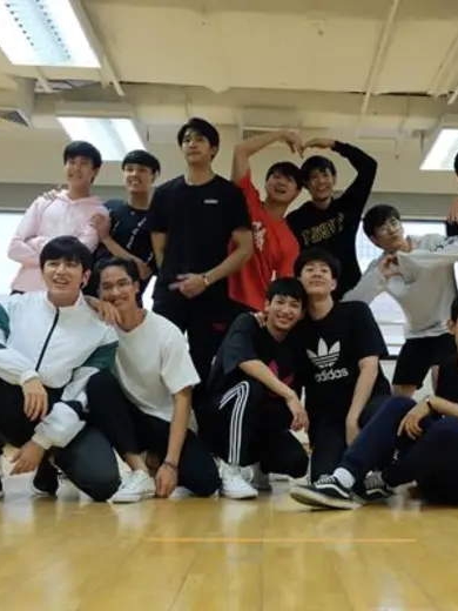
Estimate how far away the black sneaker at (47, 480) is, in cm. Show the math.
Edges: (46, 458), (46, 496)
True size parallel to the image plane ≈ 15.5 cm
Size in pixels = 496 - 458 = 38 px
Focal length ≈ 890 px
Distance = focal length × true size / size in pixels = 890 × 15.5 / 38 = 363.0 cm
